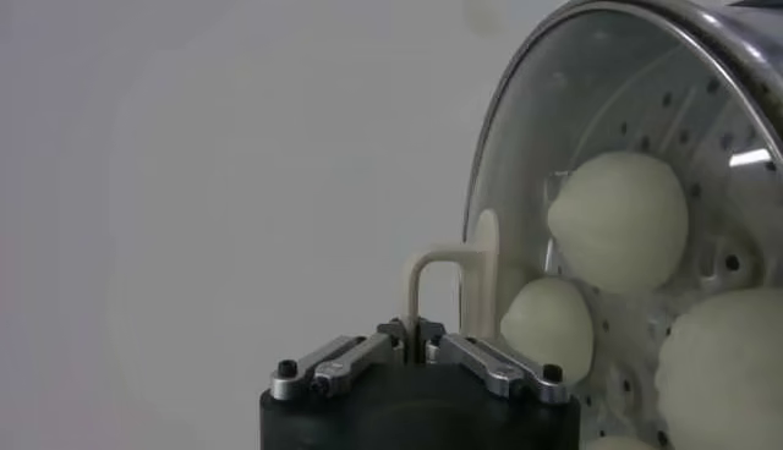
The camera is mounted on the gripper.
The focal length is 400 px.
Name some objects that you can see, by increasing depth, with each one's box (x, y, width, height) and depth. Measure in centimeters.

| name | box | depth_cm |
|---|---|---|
| white steamed bun | [656, 289, 127, 161] | 13.3 |
| white steamed bun | [548, 152, 140, 141] | 19.4 |
| white steamed bun | [500, 278, 93, 106] | 27.0 |

